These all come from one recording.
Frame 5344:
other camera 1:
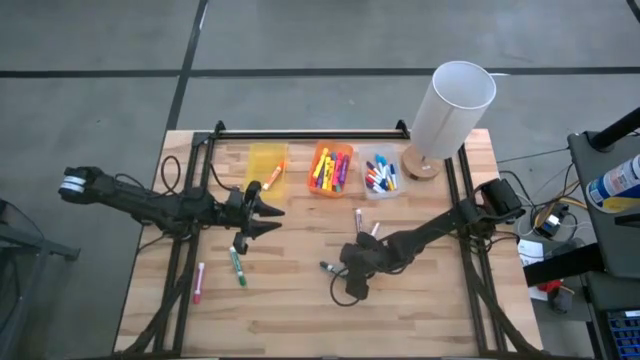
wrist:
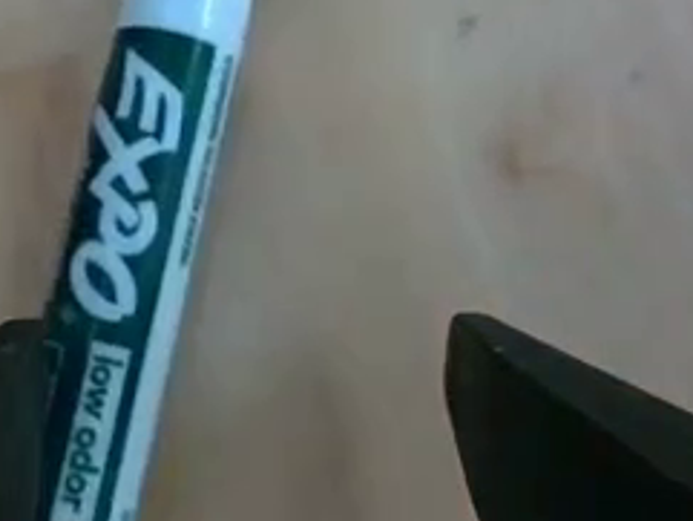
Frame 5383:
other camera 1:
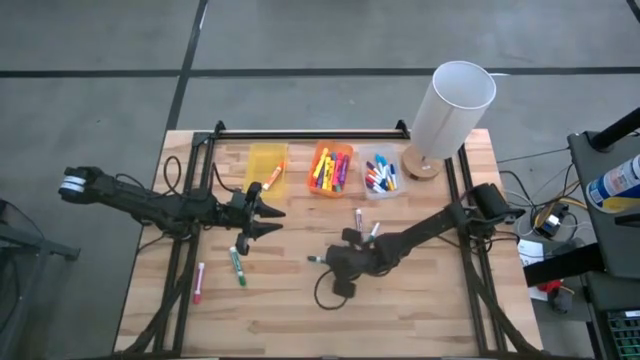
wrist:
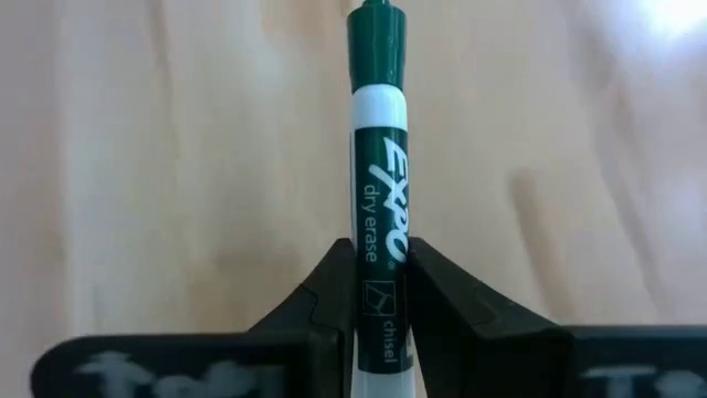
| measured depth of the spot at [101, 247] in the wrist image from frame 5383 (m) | 0.135 |
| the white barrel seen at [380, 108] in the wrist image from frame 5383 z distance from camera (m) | 0.094 |
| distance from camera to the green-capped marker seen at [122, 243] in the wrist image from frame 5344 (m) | 0.106 |
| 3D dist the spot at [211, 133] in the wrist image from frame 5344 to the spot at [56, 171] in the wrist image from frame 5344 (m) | 0.027 |
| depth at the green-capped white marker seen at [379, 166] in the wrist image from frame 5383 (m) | 0.092 |
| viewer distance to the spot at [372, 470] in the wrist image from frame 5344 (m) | 0.121 |
